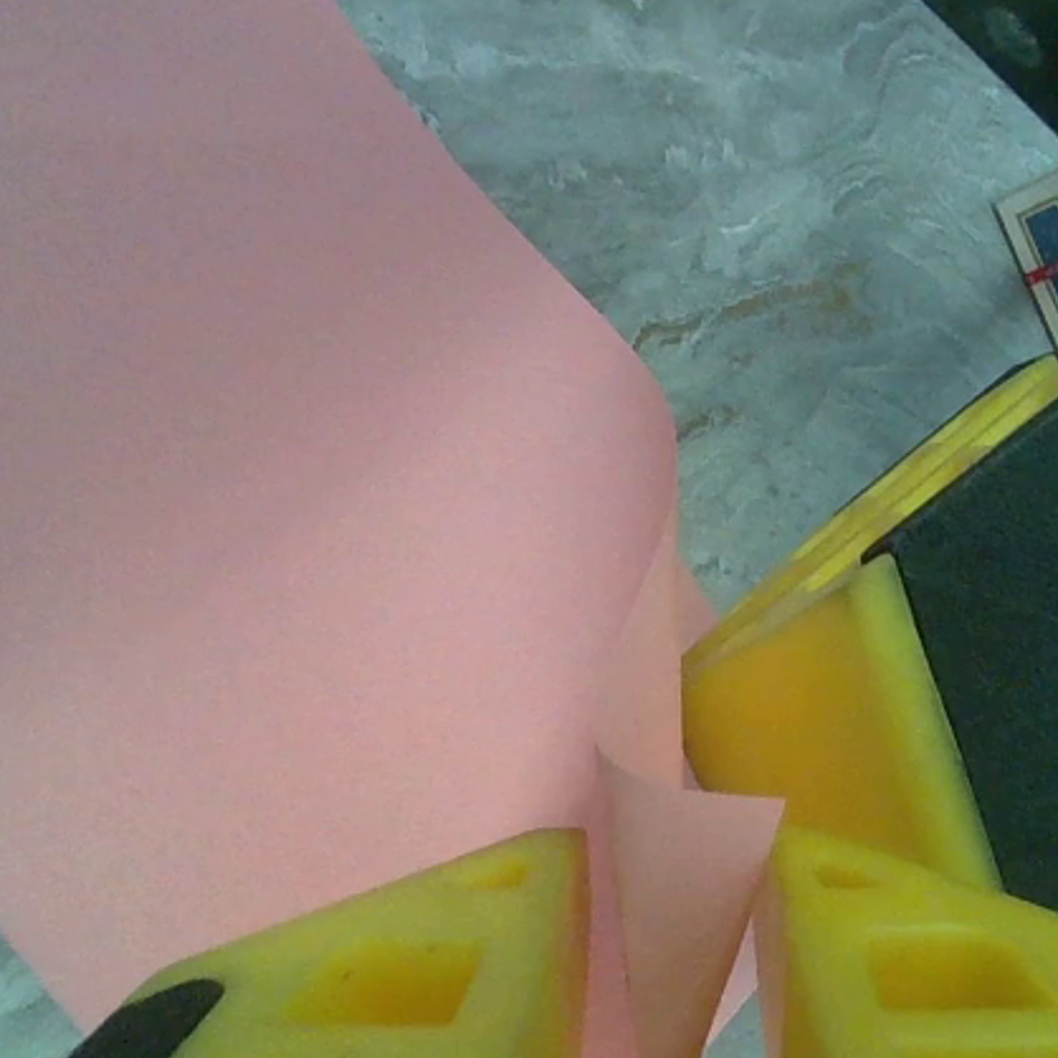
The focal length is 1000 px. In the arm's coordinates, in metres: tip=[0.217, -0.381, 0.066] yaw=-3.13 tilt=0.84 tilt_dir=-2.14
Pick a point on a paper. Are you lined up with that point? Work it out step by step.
Paper: at (261, 593)
Spot straight below the gripper: (475, 837)
Offset right in the picture: about -0.031 m
Offset up in the picture: about 0.030 m
Picture right, in the arm's axes = (cos(yaw), sin(yaw)) = (cos(-3.13), sin(-3.13)) = (-1.000, -0.012)
Picture up, in the arm's axes = (-sin(yaw), cos(yaw)) = (0.012, -1.000)
Move = offset right * picture right + offset up * picture up = -0.031 * (-1.000, -0.012) + 0.030 * (0.012, -1.000) = (0.031, -0.030) m
New position = tip + move = (0.217, -0.381) + (0.031, -0.030) = (0.248, -0.411) m
Length of the move = sqrt(0.031^2 + (-0.030)^2) = 0.043 m
Lined up (within 0.02 m)? 0.043 >= 0.02, so no
